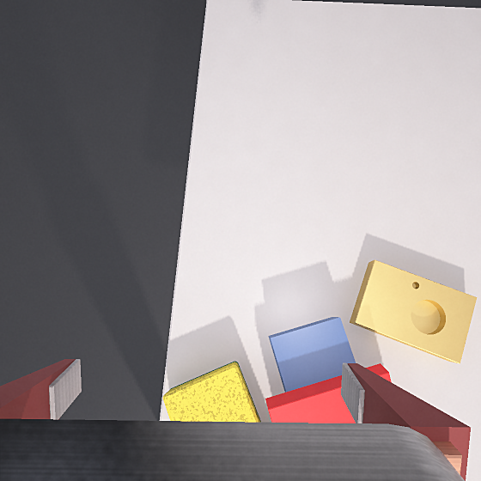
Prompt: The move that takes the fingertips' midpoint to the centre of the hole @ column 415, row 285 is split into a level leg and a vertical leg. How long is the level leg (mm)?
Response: ~171 millimetres.

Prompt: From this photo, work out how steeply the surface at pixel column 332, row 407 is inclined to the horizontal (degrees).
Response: ~20°.

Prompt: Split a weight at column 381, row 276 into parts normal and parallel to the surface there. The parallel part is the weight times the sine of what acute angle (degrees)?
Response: ~0°.

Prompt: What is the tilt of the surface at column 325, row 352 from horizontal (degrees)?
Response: ~0°.

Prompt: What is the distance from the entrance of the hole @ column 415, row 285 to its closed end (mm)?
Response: ~7 millimetres.

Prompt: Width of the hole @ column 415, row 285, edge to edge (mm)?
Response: ~6 millimetres.

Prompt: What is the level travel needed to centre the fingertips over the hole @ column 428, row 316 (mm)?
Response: ~173 millimetres.

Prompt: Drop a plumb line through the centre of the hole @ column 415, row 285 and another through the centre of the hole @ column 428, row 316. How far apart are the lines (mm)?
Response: ~28 millimetres.

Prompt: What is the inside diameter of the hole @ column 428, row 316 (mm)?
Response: ~30 millimetres.

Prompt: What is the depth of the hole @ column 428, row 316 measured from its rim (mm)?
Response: ~10 millimetres.

